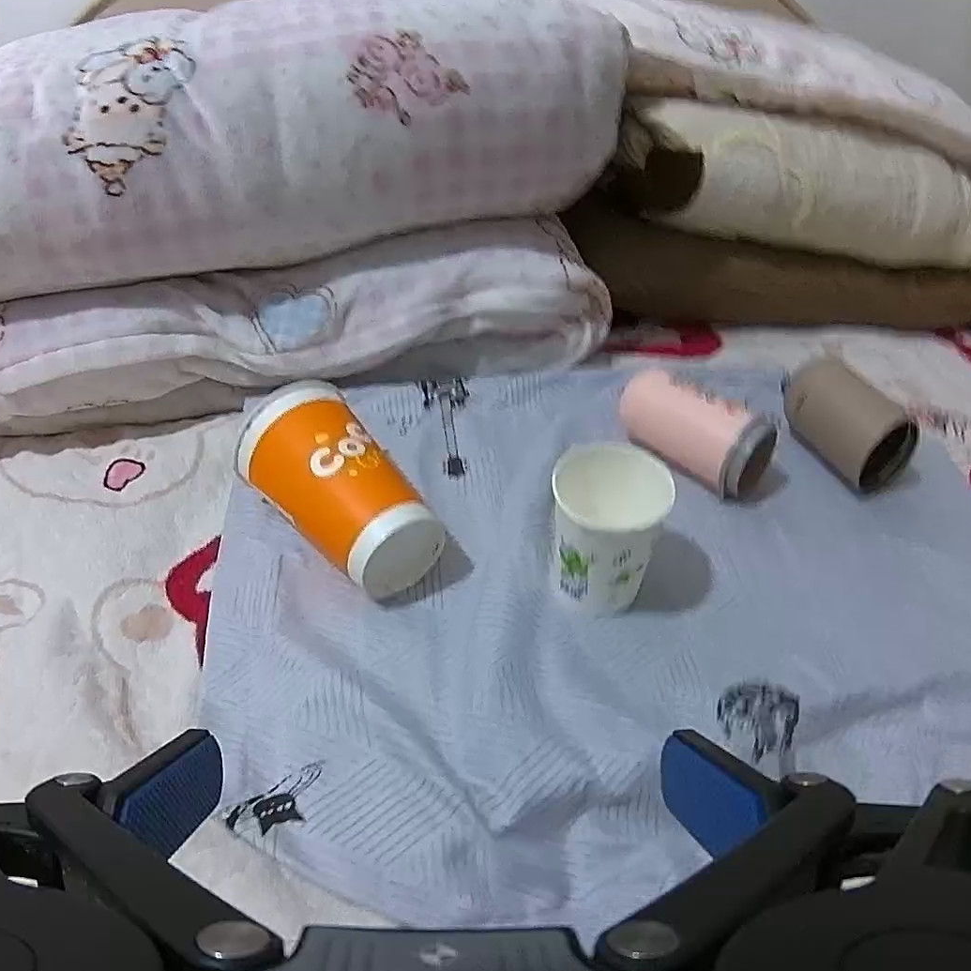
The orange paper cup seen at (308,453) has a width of 2.7 inches.
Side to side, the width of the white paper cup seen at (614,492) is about 2.2 inches.
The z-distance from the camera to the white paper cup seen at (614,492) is 14.9 inches.
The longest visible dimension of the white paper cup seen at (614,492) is 3.8 inches.
